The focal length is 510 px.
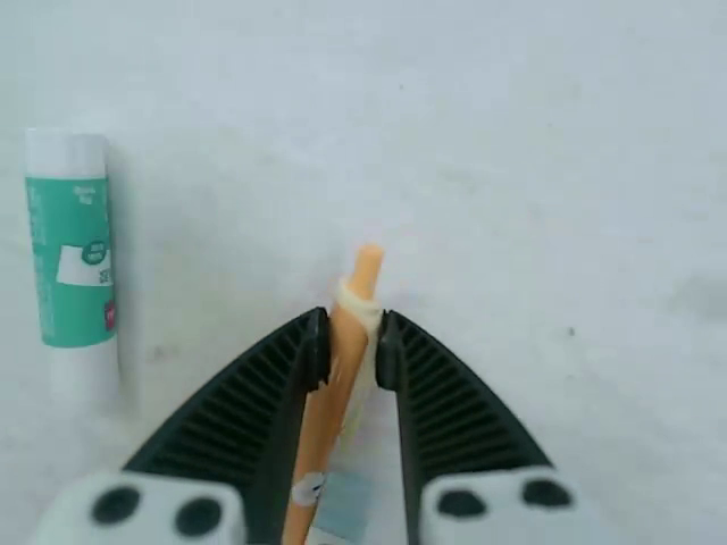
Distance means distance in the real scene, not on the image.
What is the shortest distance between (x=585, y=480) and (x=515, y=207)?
8.6cm

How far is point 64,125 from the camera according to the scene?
17.7cm

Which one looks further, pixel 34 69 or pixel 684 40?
pixel 34 69

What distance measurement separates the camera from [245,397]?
102mm

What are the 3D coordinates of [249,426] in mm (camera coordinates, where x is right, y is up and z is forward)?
(-23, -28, 94)

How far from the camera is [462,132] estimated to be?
149mm

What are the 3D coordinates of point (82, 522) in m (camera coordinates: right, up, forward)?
(-0.039, -0.033, 0.068)

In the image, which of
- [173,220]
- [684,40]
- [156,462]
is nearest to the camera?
[156,462]

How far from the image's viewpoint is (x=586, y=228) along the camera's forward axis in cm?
14.6

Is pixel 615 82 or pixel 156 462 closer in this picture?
pixel 156 462

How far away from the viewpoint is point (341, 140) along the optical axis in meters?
0.158

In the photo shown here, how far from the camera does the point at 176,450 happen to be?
0.088 m

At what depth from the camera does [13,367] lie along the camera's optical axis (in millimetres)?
198

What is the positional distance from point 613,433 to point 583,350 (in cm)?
2.7

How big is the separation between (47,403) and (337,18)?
0.176 m

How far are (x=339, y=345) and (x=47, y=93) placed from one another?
13.8cm

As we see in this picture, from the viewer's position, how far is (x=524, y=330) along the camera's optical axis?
15.4 centimetres

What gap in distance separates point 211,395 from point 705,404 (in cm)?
13.5

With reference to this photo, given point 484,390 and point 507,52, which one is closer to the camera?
point 484,390

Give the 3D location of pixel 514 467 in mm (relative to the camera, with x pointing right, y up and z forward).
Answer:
(23, -32, 85)

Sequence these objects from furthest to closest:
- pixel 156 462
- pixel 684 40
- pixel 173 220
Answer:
1. pixel 173 220
2. pixel 684 40
3. pixel 156 462

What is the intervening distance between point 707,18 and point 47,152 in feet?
0.599

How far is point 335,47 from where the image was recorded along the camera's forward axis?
154 millimetres
